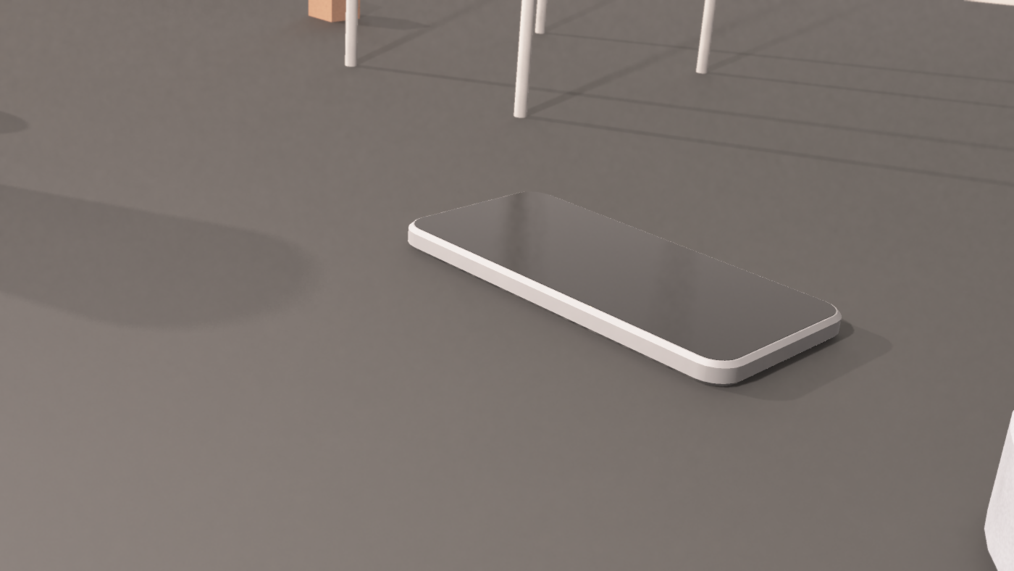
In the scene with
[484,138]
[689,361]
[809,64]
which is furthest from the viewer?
[809,64]

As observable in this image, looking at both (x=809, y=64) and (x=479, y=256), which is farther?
(x=809, y=64)

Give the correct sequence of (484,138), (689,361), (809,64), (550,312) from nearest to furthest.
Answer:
1. (689,361)
2. (550,312)
3. (484,138)
4. (809,64)

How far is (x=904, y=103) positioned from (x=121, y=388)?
0.500m

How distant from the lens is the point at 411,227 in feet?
1.467

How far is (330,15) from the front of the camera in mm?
794

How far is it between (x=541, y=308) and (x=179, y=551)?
0.540 feet

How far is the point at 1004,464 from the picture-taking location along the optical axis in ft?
0.940

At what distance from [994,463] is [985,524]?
0.042m

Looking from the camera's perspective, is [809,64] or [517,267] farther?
[809,64]

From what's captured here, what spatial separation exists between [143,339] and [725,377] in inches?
6.69

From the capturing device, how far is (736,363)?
363mm

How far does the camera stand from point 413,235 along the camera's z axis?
0.445 metres

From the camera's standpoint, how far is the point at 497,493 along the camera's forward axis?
0.998ft

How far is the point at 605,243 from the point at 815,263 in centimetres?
8.1

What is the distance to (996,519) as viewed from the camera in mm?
285

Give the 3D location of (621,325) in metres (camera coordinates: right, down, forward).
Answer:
(0.035, 0.012, 0.382)

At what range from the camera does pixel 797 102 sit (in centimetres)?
68.4

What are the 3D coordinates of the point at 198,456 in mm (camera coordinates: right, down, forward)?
(-76, 42, 311)

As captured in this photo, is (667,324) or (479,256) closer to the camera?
(667,324)

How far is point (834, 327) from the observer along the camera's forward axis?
39.7cm

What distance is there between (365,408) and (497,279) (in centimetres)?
9.3

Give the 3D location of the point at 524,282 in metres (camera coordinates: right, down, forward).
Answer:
(0.006, -0.001, 0.409)
